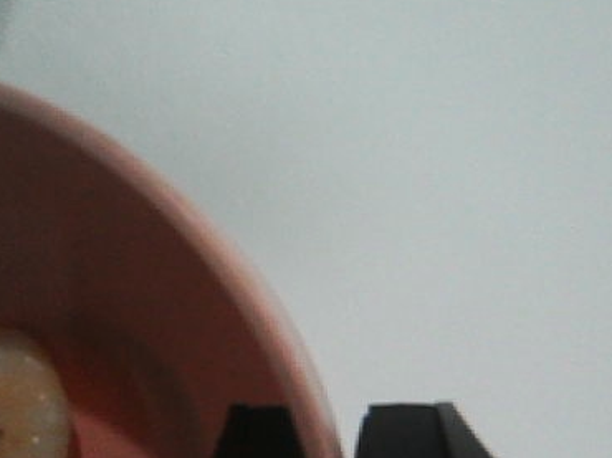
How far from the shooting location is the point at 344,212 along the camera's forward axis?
28.1 centimetres

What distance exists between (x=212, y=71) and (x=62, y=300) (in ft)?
0.436

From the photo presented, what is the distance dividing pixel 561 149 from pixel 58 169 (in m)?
0.215

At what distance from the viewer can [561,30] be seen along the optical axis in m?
0.312

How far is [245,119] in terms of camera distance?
0.905 feet

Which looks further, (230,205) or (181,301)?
(230,205)

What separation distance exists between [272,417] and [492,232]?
20.4cm

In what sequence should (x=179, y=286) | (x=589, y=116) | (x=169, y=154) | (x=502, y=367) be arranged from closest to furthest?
(x=179, y=286), (x=169, y=154), (x=502, y=367), (x=589, y=116)

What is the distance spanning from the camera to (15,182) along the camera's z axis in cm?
14.4

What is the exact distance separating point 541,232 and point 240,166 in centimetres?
11.4

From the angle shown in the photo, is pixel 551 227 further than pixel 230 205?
Yes

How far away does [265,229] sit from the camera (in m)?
0.274

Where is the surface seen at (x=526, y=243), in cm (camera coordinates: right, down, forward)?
(8.1, 0.5, 29.8)

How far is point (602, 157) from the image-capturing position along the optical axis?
0.311m

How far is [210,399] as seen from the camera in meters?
0.156

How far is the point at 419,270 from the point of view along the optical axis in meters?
0.286

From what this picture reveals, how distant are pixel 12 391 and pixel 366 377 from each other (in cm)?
14.2

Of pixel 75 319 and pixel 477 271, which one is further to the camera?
pixel 477 271

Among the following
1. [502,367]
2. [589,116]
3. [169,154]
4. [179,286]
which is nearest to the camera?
[179,286]

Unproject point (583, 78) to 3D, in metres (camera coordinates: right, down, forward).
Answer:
(0.106, -0.058, 0.312)

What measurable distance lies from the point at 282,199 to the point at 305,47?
0.178 ft

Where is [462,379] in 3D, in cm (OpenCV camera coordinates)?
(5.5, 5.3, 28.5)

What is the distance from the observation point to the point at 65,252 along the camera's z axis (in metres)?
0.155
